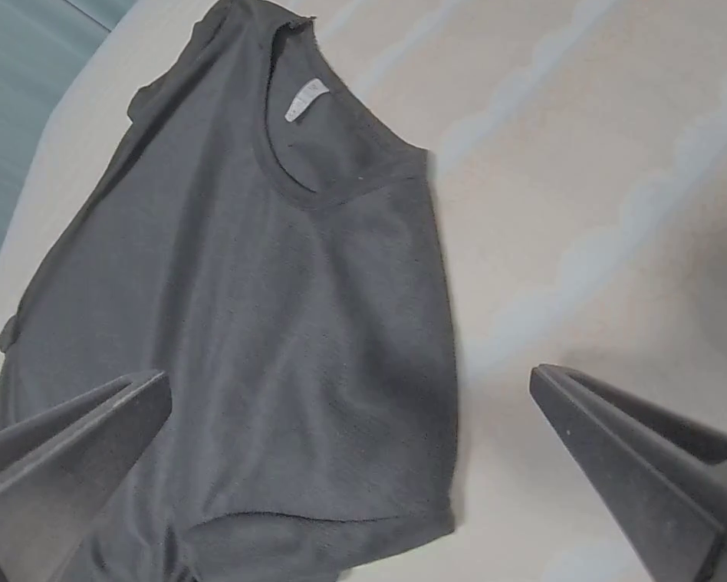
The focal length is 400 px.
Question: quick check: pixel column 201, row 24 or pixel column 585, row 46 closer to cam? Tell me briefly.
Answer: Pixel column 585, row 46 is nearer the lens.

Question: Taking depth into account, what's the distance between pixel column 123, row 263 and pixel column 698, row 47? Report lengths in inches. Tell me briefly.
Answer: Just about 15.4 in.

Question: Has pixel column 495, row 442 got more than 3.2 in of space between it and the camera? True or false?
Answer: True.

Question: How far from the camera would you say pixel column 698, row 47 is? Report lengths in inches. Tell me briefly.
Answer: I'd say 4.1 in.

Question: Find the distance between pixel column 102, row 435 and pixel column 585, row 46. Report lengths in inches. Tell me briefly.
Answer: It comes to 8.0 in.

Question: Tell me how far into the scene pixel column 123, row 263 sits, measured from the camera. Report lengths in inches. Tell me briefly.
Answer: Pixel column 123, row 263 sits about 11.9 in away.

